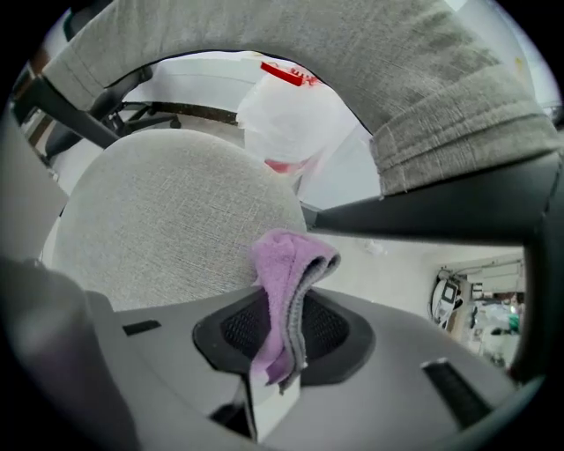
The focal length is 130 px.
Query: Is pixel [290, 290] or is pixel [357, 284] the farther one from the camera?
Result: pixel [357, 284]
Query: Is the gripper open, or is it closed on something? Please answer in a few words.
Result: Closed on a cloth.
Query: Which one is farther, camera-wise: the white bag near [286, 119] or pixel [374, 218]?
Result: the white bag near [286, 119]
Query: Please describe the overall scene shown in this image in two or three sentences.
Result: A wide-angle view from a gripper shows a purple and grey cloth held in front of a chair with a light grey fabric seat and backrest and a dark frame. Behind the chair, a white bag with red markings stands near a pale floor and wall. Another dark chair base is visible at the upper left, and assorted items appear in the background on the right.
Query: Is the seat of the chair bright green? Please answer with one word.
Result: No
